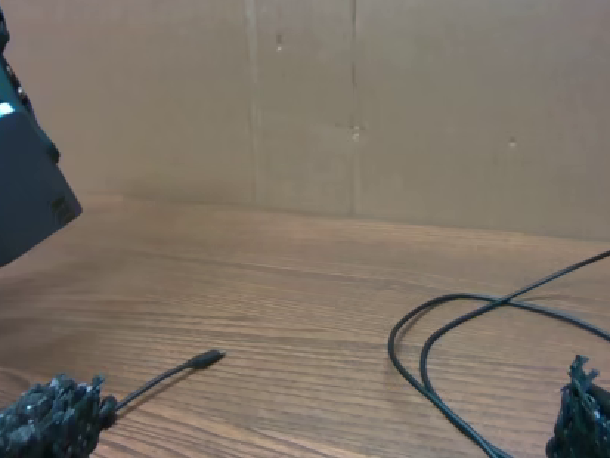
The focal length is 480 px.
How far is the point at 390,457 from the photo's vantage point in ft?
1.00

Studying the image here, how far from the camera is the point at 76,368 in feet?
1.32

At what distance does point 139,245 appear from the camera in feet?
2.01

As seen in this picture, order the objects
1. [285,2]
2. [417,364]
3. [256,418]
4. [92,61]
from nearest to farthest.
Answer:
1. [256,418]
2. [417,364]
3. [285,2]
4. [92,61]

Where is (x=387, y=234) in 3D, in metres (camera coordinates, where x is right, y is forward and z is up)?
(0.107, 0.607, -0.007)

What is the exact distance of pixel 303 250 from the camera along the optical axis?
58.0cm

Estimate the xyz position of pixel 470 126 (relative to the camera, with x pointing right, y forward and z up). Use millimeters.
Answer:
(201, 569, 124)

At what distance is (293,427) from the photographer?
0.33m

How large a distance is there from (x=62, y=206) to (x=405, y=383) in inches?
11.15

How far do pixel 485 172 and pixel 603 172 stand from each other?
0.13 metres

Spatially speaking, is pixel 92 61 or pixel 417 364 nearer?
pixel 417 364

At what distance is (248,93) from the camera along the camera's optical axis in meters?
0.65

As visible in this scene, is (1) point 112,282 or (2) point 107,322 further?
(1) point 112,282

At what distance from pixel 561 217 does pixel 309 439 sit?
0.43 metres

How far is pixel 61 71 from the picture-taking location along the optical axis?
2.455 feet

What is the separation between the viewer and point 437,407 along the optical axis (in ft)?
1.11

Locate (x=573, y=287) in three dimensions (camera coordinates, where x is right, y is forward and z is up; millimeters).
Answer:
(274, 471, -59)

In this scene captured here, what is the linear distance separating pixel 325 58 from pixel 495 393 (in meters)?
0.44

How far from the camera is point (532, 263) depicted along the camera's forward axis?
1.705 feet

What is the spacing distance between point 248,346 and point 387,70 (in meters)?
0.37

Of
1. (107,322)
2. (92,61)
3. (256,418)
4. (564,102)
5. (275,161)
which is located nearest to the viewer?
(256,418)

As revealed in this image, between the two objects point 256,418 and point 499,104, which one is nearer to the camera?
point 256,418

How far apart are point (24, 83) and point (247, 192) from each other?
0.41 meters
